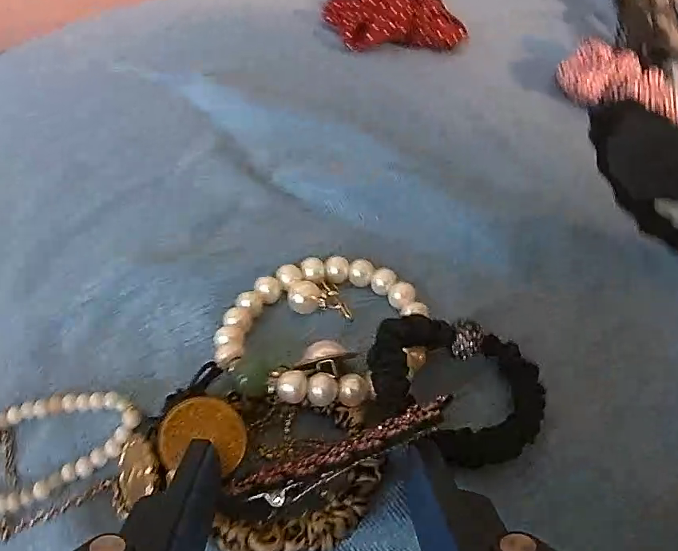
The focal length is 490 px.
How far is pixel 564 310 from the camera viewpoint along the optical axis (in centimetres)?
17.4

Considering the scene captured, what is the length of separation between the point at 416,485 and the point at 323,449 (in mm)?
34

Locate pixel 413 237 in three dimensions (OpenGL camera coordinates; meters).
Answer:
(0.030, 0.016, -0.198)

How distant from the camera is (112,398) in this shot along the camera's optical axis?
14.5 cm

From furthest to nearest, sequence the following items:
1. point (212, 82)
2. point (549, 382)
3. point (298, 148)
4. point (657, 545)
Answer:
1. point (212, 82)
2. point (298, 148)
3. point (549, 382)
4. point (657, 545)

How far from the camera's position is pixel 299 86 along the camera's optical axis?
0.278 metres

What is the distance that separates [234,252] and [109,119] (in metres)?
0.146

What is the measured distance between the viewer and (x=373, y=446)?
122mm

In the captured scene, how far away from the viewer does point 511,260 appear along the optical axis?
190 millimetres

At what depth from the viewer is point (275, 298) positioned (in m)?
0.174

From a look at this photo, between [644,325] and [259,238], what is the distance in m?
0.161

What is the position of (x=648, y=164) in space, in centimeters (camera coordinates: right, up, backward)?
(6.8, 2.6, -9.1)

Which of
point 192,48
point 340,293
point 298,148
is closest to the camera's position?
point 340,293

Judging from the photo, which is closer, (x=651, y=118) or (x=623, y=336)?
(x=651, y=118)

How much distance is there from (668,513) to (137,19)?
50.3cm

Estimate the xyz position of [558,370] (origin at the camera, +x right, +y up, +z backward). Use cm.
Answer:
(7.7, -3.2, -15.8)

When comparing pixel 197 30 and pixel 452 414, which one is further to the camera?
pixel 197 30

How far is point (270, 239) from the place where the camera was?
0.196 metres

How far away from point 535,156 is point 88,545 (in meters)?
0.253

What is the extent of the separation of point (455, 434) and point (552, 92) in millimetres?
256

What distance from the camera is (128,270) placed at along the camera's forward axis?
18.5 cm

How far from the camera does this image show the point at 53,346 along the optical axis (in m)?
0.161

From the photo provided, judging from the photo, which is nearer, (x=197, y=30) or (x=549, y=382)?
(x=549, y=382)
